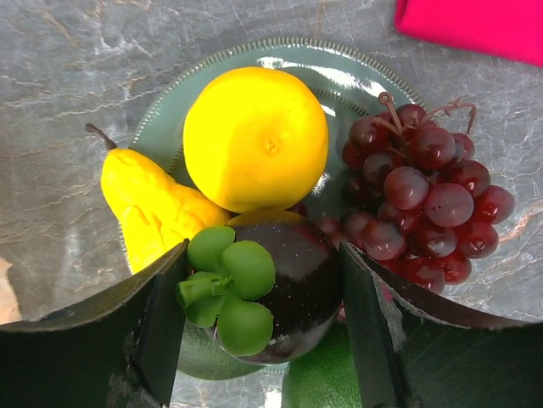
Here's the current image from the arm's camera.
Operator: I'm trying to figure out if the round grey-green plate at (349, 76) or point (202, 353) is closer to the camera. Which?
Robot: point (202, 353)
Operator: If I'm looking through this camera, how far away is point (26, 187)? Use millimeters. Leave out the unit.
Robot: 222
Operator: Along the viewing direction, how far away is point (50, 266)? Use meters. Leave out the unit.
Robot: 0.232
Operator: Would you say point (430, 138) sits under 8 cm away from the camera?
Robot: No
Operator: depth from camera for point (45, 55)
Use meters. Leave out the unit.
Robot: 0.207
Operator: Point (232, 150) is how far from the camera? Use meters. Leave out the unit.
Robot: 0.148
